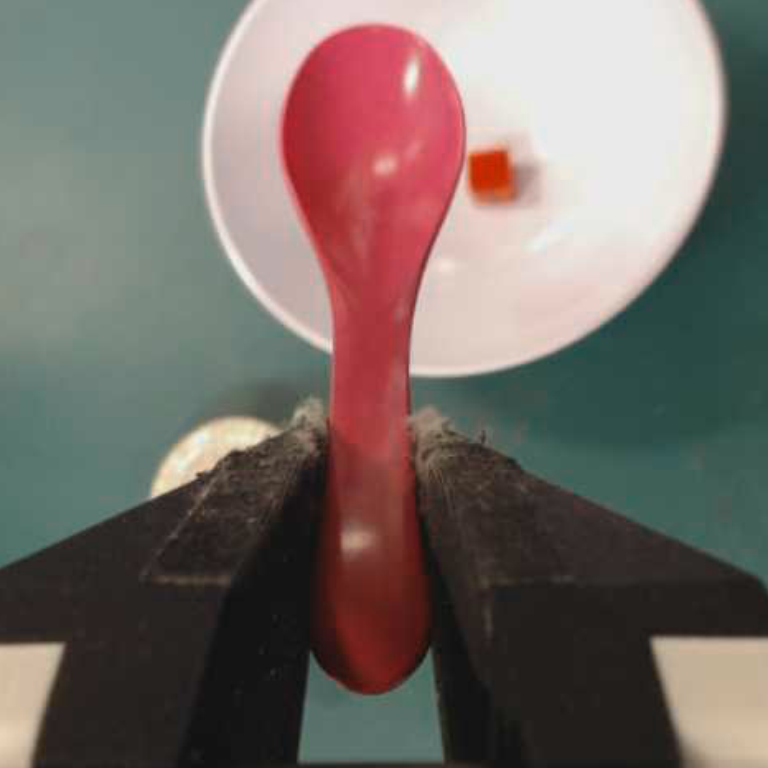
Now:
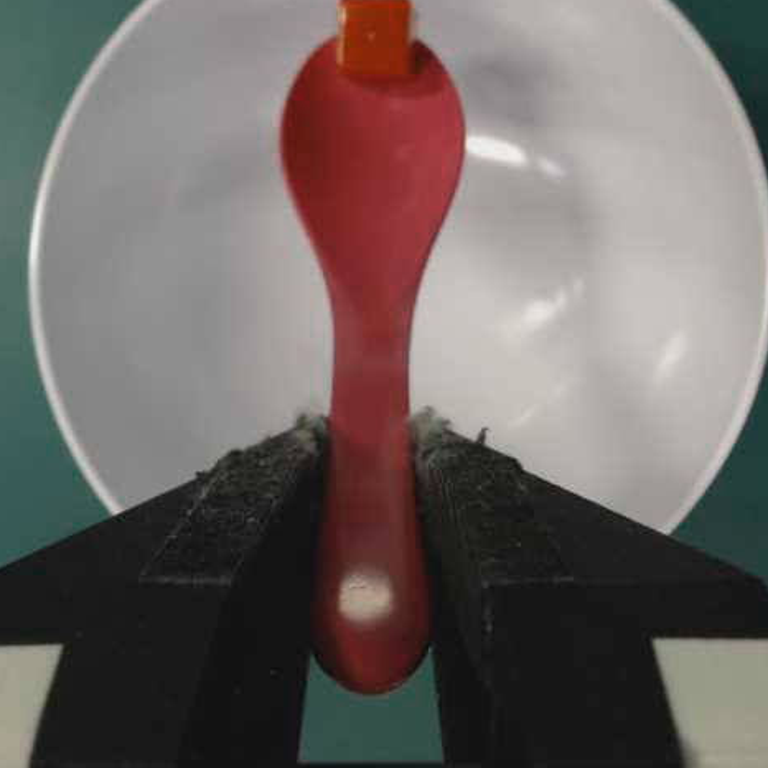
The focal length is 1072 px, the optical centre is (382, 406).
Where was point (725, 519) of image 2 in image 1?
[726, 352]
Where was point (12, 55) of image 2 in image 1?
[182, 69]
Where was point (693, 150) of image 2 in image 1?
[654, 40]
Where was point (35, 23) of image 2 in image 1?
[198, 46]
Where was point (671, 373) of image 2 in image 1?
[654, 202]
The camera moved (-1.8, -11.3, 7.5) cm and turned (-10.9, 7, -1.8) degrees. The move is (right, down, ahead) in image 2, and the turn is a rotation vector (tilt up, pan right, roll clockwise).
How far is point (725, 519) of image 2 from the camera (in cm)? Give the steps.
In image 1: (726, 352)
Lens distortion: small
Without the rotation = (726, 352) rotated by (10.9, -7, 1.8) degrees = (598, 157)
Parallax in y = 157 − 519 = -362 px
Pixels from centre = 157 − 406 = -249 px
Depth = (focal length × move down − pixels from centre × move ahead) ÷ parallax = (1072 × (-11.3) − (-249) × 7.5) ÷ (-362) = (-12113.6 − (-1867.5)) ÷ (-362) = -10246.1 ÷ (-362) = 28.3 cm
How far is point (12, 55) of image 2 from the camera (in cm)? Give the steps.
In image 1: (182, 69)
Lens distortion: small
Without the rotation = (182, 69) rotated by (10.9, -7, 1.8) degrees = (34, -198)
Parallax in y = -198 − 55 = -253 px
Pixels from centre = -198 − 406 = -604 px
Depth = (focal length × move down − pixels from centre × move ahead) ÷ parallax = (1072 × (-11.3) − (-604) × 7.5) ÷ (-253) = (-12113.6 − (-4530)) ÷ (-253) = -7583.6 ÷ (-253) = 30.0 cm
